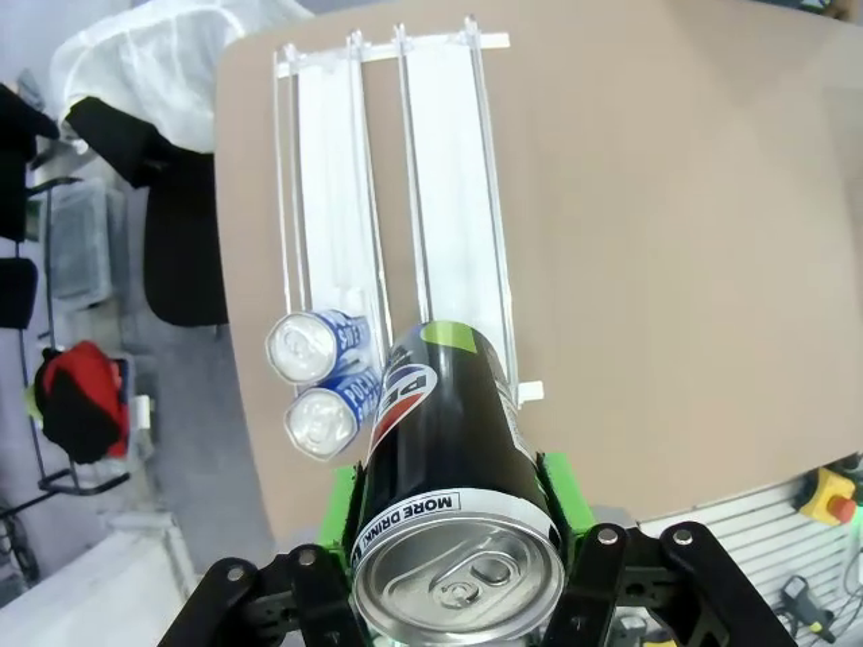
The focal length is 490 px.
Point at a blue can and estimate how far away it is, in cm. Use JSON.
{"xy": [313, 347], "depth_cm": 33.0}
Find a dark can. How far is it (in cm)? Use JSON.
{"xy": [456, 562], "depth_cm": 10.7}
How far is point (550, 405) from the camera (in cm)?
47.0
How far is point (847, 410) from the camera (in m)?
0.458
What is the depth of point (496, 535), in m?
0.105
